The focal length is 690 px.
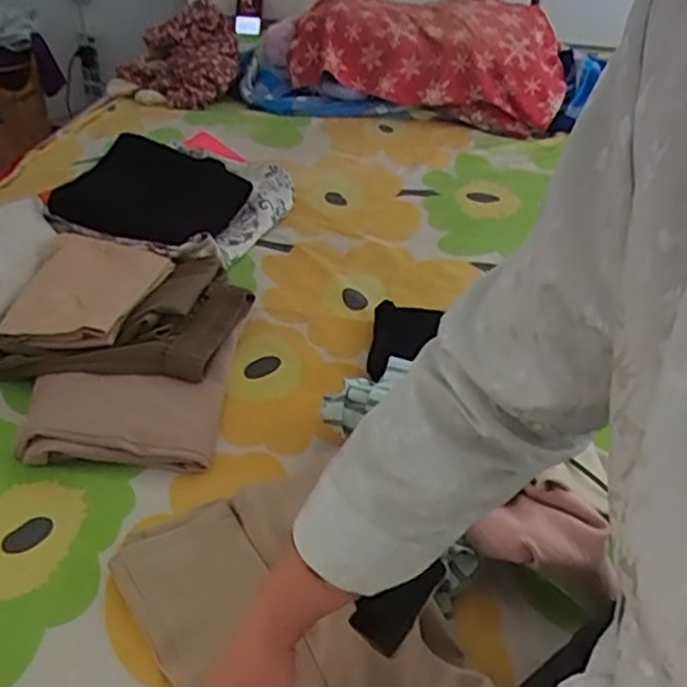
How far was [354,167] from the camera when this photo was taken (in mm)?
1337

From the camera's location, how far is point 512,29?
1453 millimetres

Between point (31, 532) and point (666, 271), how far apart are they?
608 millimetres

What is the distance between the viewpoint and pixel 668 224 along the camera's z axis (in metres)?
0.243

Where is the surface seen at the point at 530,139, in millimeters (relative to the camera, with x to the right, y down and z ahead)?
(401, -438, 1478)

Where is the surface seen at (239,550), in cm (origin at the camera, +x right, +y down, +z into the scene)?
(-9.3, 18.6, 62.0)

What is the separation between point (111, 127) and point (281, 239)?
2.163 feet

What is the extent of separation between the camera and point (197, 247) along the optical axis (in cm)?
96.6

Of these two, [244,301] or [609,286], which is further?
[244,301]

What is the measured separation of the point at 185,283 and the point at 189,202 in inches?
9.82

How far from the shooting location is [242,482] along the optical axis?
0.702m

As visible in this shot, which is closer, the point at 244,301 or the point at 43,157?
the point at 244,301

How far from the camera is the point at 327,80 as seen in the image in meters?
1.470

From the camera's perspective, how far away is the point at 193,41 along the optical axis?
1488mm

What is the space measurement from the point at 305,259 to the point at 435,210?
0.921 ft

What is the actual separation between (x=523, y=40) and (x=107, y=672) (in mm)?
1399

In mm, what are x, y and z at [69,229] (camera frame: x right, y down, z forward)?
(-410, -171, 1026)

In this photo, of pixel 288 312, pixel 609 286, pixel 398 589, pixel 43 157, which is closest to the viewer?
pixel 609 286

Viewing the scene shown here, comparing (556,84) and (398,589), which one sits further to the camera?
(556,84)

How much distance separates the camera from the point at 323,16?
1461mm

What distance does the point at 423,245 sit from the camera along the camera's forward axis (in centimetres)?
111.9

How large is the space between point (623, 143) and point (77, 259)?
0.795 meters

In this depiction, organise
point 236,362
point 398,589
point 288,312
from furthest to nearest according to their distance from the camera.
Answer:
1. point 288,312
2. point 236,362
3. point 398,589
